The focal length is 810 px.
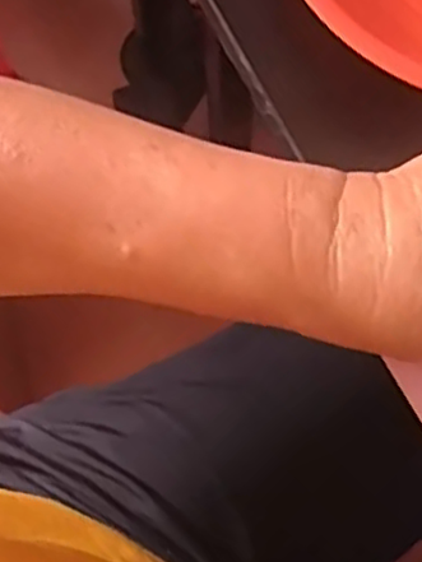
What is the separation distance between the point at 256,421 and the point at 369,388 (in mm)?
59

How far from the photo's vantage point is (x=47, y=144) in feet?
0.812

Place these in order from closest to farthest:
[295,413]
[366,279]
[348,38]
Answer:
[366,279]
[348,38]
[295,413]

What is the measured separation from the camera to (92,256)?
24.6 cm

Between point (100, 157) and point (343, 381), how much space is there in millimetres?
207

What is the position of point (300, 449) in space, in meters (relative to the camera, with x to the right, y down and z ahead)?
(0.045, 0.084, 0.397)

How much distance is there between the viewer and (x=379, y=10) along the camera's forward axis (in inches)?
12.49

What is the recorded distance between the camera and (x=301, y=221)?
0.774 feet

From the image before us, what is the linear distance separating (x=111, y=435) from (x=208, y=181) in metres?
0.211

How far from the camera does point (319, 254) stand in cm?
23.4

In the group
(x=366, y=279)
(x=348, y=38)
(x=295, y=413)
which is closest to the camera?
(x=366, y=279)

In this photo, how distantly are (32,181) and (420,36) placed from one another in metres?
0.167

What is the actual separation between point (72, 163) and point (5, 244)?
3.2 centimetres

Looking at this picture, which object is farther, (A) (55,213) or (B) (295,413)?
(B) (295,413)

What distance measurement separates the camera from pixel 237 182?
0.783 feet

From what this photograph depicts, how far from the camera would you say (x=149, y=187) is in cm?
24.1

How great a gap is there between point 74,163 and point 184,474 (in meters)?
0.201

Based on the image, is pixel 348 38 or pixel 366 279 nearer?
pixel 366 279

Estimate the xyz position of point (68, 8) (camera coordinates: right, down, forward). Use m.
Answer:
(-0.225, -0.430, 1.326)

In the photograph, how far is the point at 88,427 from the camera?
1.402 ft

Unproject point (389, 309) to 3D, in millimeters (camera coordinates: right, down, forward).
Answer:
(52, 8, 231)

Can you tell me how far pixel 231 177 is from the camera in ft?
0.786
